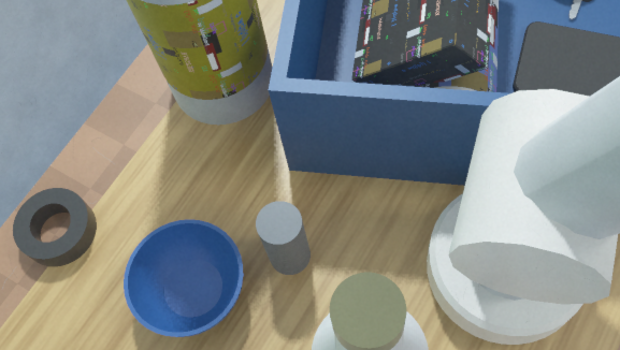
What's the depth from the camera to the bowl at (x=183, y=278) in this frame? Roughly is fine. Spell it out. twenty-one inches
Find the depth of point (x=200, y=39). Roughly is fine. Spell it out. nineteen inches
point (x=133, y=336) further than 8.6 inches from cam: yep
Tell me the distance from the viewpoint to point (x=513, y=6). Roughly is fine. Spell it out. twenty-four inches
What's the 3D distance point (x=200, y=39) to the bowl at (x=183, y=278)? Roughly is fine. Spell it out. seven inches
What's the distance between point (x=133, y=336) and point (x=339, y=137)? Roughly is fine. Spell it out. eight inches
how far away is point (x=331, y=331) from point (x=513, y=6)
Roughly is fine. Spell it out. fifteen inches
